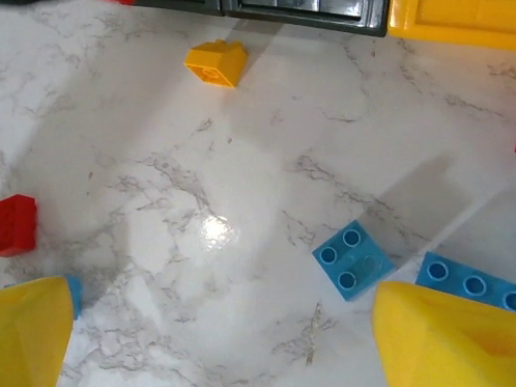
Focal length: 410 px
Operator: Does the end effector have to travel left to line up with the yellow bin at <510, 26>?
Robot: no
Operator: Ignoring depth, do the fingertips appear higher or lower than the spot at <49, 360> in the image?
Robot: The fingertips are higher in the image.
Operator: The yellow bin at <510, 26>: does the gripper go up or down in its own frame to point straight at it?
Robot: The gripper should go up.
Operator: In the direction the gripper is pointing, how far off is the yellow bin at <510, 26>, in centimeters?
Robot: 14.8 centimeters or so.
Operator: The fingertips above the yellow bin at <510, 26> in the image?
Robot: No.
